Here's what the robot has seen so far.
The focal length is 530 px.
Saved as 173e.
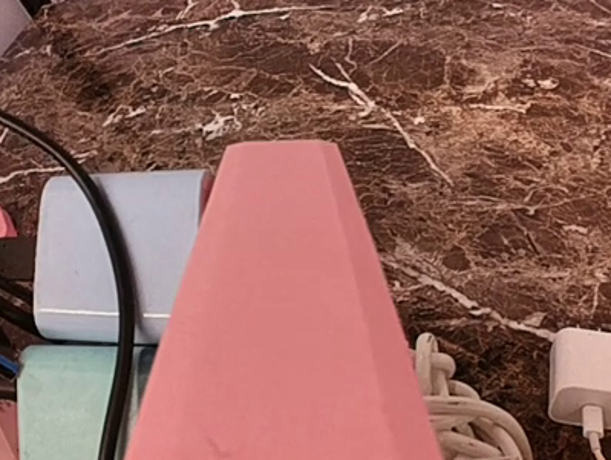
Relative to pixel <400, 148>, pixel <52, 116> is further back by 12 cm.
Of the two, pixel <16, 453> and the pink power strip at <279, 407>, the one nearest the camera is the pink power strip at <279, 407>.
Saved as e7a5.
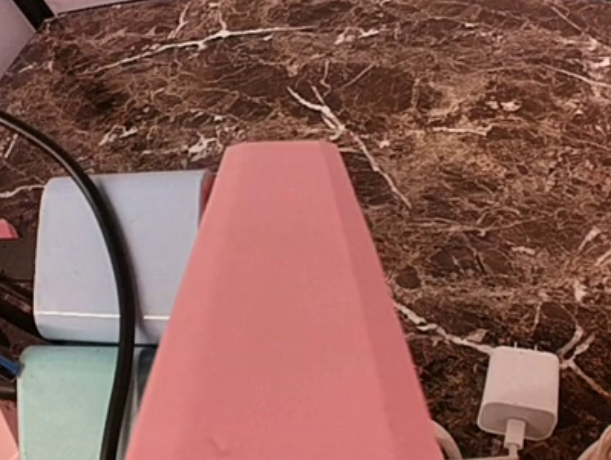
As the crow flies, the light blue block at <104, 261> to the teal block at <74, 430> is 4 cm.
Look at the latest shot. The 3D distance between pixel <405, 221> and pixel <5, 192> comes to 41 cm.
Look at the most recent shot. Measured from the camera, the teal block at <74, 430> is 10 cm away.
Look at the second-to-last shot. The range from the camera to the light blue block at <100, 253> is 11 cm.
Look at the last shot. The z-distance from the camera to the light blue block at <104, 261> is 11 cm.
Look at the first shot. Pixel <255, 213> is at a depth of 9 cm.
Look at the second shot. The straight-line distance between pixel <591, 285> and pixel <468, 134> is 15 cm.
